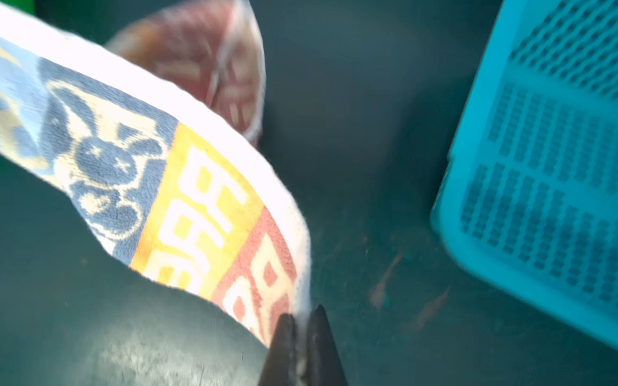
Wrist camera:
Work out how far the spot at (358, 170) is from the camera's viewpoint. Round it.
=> about 30 centimeters
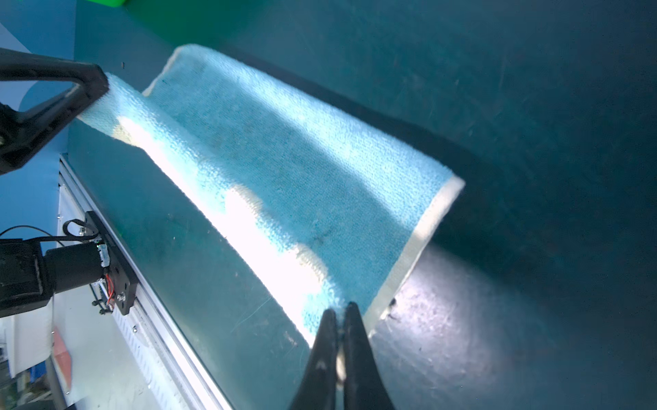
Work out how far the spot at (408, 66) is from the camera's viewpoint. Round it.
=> about 14 centimeters
